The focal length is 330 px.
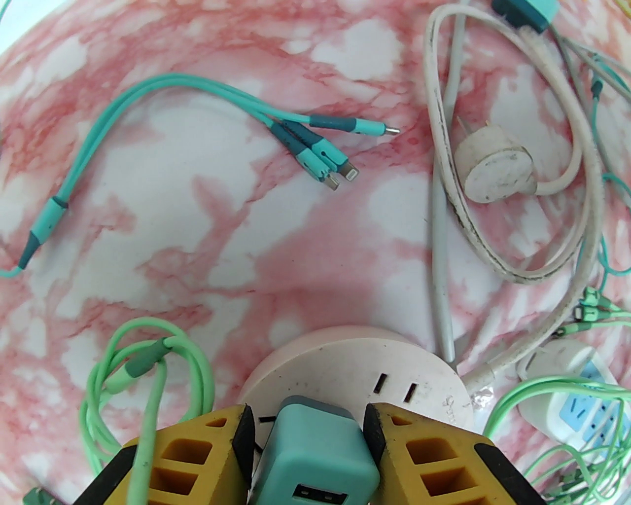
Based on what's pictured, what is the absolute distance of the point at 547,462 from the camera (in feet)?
0.455

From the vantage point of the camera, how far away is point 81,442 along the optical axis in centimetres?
12.5

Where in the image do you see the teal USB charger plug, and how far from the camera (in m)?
[315, 458], 0.061 m

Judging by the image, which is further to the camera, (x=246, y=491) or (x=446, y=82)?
(x=446, y=82)

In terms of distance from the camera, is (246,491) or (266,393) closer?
(246,491)

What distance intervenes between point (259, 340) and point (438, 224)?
93 mm

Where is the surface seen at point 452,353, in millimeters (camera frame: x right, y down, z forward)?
(67, 46, 137)

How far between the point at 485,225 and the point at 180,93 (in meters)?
0.160

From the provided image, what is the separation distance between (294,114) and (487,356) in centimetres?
14.4

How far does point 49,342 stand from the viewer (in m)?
0.127

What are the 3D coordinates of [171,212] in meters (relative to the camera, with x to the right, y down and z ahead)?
(-0.058, -0.018, 0.135)

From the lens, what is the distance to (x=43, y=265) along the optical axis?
129 mm

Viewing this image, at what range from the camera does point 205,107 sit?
0.138m

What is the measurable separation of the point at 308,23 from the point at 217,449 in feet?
0.609

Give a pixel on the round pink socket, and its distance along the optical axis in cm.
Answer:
[355,360], 10.5 cm

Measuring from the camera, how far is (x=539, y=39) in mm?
151

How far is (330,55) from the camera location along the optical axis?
143 millimetres

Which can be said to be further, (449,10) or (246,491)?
(449,10)

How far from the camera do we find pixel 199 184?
0.136m
